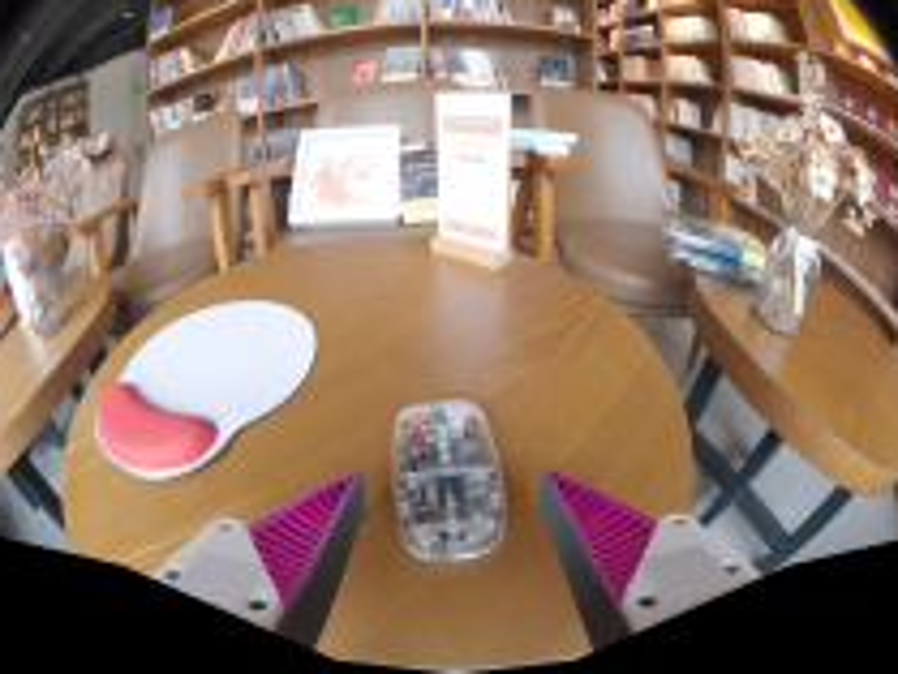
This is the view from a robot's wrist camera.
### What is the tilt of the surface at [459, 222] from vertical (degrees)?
2°

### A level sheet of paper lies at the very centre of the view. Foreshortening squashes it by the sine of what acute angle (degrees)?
35°

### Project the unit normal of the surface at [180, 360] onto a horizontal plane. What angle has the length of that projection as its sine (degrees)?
1°

